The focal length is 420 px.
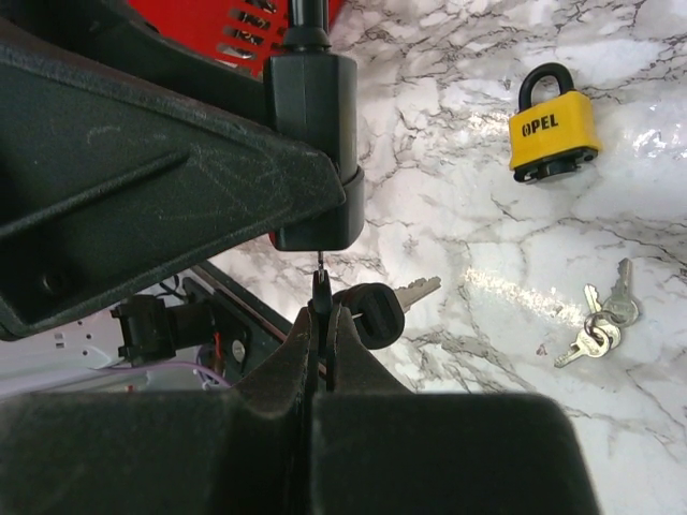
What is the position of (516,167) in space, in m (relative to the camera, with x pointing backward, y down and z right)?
(-0.261, -0.057, 0.106)

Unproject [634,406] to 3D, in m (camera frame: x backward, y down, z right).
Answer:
(-0.249, 0.087, 0.172)

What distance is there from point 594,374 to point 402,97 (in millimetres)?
252

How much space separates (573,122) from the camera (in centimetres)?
23.5

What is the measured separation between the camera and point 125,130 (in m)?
0.09

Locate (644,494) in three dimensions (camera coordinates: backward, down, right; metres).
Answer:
(-0.249, 0.140, 0.178)

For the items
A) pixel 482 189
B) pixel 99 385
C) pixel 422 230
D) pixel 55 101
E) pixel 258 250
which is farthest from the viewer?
pixel 99 385

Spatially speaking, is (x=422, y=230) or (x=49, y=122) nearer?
(x=49, y=122)

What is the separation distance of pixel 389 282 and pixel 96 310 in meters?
0.30

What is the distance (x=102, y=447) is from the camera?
0.03 metres

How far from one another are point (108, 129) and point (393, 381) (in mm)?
80

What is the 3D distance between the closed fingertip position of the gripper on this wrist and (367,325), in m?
0.03

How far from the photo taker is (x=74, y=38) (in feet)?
0.46

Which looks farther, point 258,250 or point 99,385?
point 99,385

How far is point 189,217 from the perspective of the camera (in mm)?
99

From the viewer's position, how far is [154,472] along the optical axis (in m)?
0.03

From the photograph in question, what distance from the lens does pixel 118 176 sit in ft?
0.30

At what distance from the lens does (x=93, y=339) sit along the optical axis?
18.91 inches

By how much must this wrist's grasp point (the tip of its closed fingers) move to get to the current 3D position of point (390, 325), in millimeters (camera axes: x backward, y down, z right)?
(-25, 7, 24)

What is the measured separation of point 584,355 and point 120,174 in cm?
27.8

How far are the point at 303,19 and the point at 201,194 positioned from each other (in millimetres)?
47

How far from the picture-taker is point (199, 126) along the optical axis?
91 mm

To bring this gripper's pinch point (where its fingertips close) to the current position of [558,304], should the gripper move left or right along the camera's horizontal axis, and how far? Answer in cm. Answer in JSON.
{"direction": "right", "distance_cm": 14.6}

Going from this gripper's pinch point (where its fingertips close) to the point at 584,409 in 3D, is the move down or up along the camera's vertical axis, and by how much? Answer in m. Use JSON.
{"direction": "down", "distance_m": 0.077}

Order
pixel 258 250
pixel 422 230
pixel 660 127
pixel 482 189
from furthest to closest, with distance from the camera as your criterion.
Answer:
pixel 258 250 > pixel 422 230 > pixel 482 189 > pixel 660 127

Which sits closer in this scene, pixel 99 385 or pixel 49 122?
pixel 49 122

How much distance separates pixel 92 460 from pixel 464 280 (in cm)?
31.3
